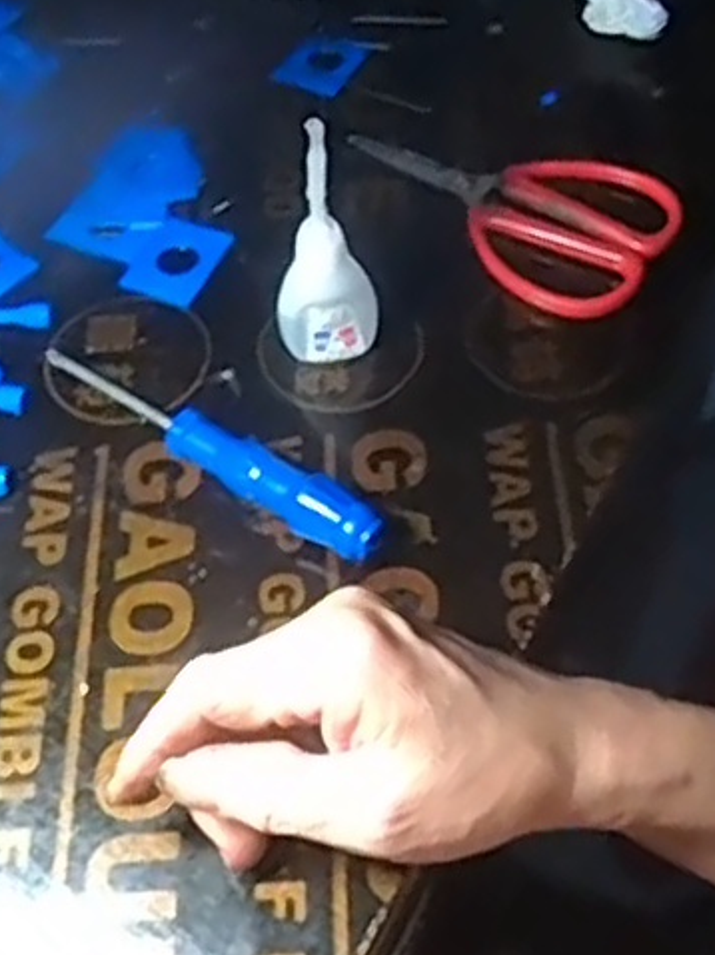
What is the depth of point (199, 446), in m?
0.43
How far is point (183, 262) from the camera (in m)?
0.50
